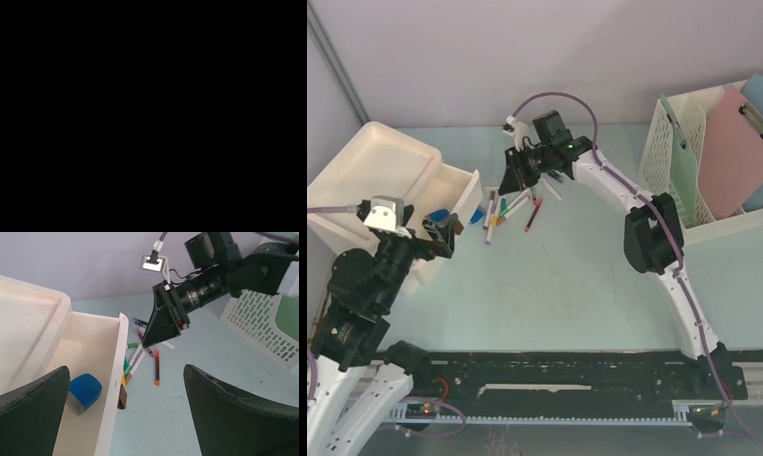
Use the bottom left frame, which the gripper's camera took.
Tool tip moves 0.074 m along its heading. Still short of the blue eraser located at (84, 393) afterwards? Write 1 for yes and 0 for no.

0

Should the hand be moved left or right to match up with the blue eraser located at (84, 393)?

Left.

